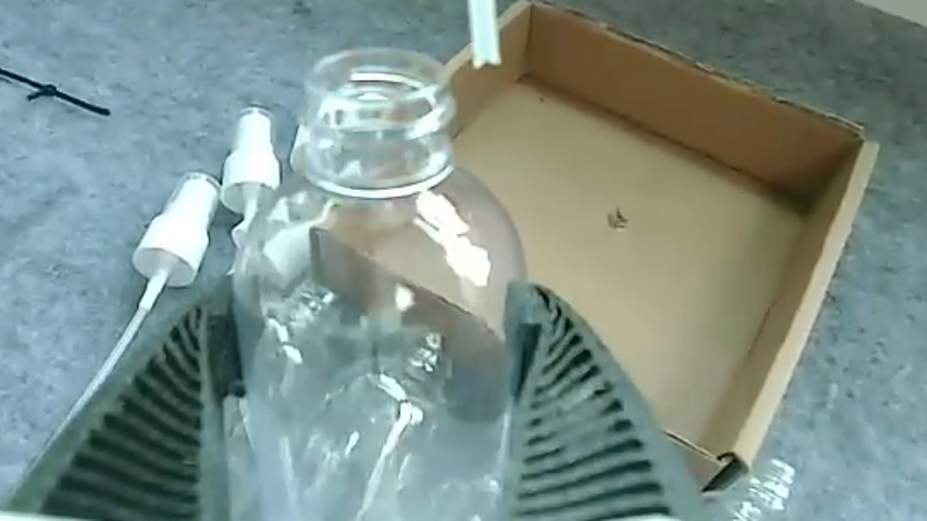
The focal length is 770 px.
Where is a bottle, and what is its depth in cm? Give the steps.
Pixel: (416, 224)
Endpoints: (235, 305), (507, 305)
Size in pixels = 507 - 235 = 272 px
Physical size ~ 4.0 cm
Depth = focal length * physical size / size in pixels = 770 * 4.0 / 272 = 11.3 cm
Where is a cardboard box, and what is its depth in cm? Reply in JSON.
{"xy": [683, 202], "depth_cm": 31.6}
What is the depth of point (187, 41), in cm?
37.9
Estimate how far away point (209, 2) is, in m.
0.402
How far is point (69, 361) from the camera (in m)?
0.258
